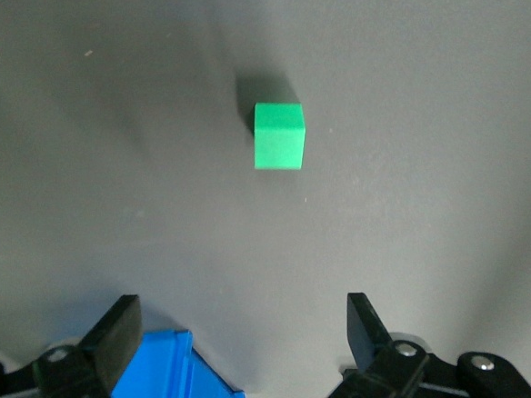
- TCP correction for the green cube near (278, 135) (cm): 1.8 to the right, 8.8 up
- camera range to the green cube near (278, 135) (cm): 24.0
